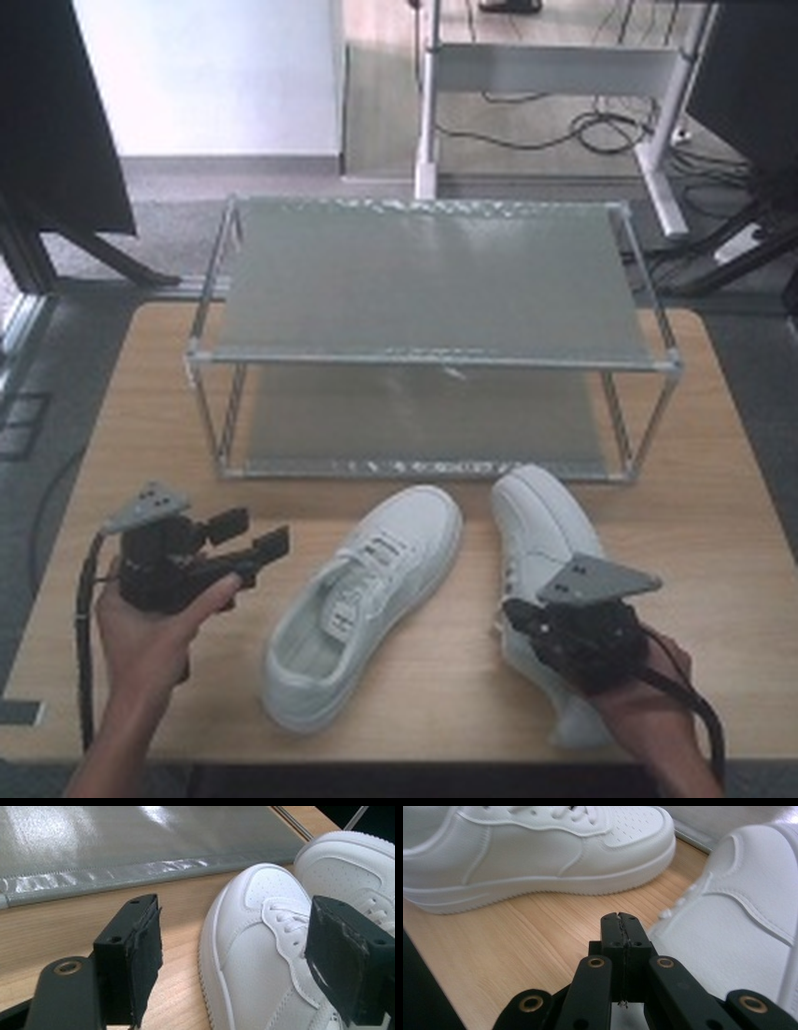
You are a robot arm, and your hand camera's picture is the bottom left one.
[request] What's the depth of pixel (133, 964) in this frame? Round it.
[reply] Maybe 0.08 m.
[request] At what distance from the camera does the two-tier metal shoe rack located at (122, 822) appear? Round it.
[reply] Depth: 0.33 m.
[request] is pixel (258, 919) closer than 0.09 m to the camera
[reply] no
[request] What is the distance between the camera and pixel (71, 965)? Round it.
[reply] Its depth is about 0.08 m.
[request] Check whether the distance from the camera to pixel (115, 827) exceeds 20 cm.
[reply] yes
